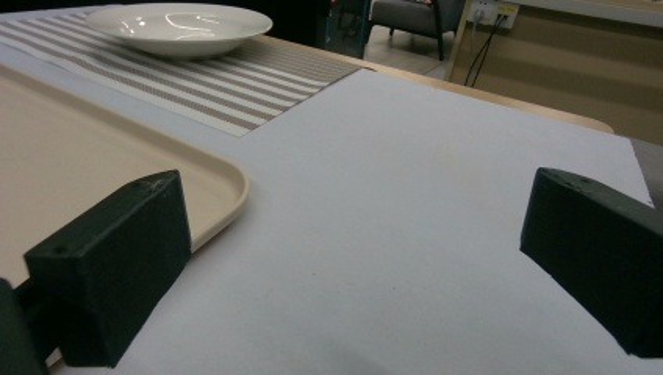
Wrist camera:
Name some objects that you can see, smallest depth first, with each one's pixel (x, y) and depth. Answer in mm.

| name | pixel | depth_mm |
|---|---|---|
| beige tray | [61, 152] | 225 |
| striped placemat | [236, 92] | 336 |
| white plate | [169, 30] | 464 |

